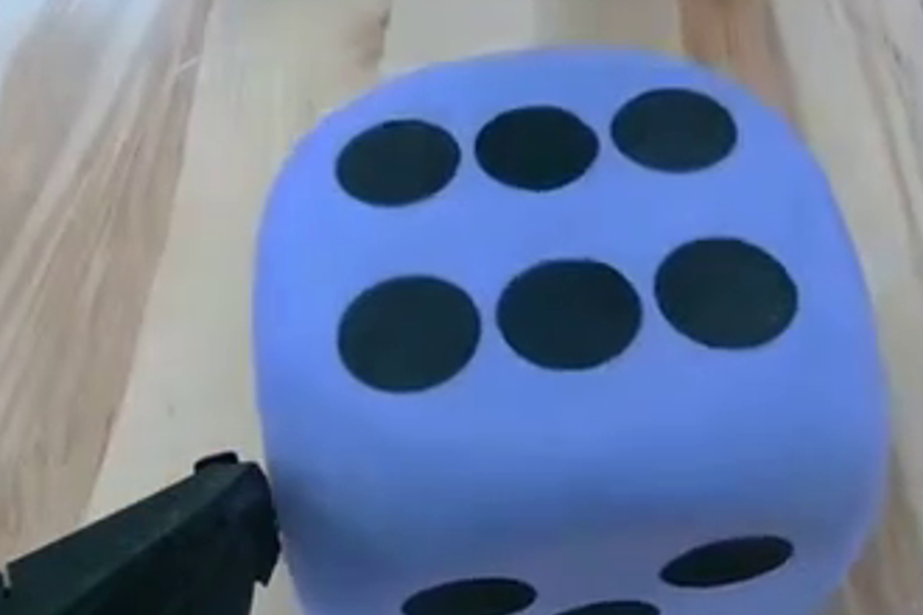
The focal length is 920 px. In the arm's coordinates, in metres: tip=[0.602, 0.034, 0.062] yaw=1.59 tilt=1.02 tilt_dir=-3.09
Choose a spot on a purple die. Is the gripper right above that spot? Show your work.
Purple die: at (577, 415)
Going straight down, the gripper lands at: (608, 499)
Error right in the image ≈ -0.003 m
Error up in the image ≈ 0.001 m
Image right, in the arm's axes = (cos(yaw), sin(yaw)) = (cos(1.59), sin(1.59)) = (-0.019, 1.000)
Image up, in the arm's axes = (-sin(yaw), cos(yaw)) = (-1.000, -0.019)
Move = error right * image right + error up * image up = -0.003 * (-0.019, 1.000) + 0.001 * (-1.000, -0.019) = (-0.001, -0.003) m
Target = tip + move = (0.602, 0.034) + (-0.001, -0.003) = (0.601, 0.031) m
Distance to move = sqrt((-0.001)^2 + (-0.003)^2) = 0.003 m
Lined up (within 0.02 m)? 0.003 < 0.02, so yes
